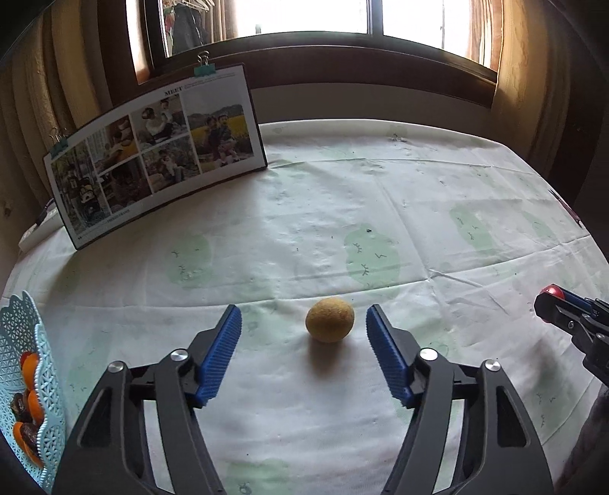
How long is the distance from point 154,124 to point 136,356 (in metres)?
0.236

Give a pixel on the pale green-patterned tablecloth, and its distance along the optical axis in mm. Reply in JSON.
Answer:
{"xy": [419, 213], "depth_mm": 209}

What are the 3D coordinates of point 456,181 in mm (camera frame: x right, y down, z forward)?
(206, -90, 252)

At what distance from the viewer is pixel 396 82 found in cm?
51.3

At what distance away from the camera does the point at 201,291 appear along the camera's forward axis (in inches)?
6.38

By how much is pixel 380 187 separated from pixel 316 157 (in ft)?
0.320

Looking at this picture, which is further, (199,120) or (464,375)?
(199,120)

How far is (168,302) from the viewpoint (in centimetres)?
15.6

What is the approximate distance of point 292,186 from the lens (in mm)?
247

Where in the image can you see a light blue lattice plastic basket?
[23,335]

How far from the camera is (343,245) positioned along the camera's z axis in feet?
0.612

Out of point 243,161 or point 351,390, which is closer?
point 351,390

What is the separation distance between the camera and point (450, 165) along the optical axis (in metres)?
0.282

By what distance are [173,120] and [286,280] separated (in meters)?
0.220

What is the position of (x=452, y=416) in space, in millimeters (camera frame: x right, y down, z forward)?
(89, 99, 90)

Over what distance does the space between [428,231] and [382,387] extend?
14.3 cm

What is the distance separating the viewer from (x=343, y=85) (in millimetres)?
516

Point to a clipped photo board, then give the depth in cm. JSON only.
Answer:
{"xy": [152, 152], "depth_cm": 21.3}

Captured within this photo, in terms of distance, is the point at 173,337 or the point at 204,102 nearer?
the point at 173,337

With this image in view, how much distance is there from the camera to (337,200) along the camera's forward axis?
0.226 metres
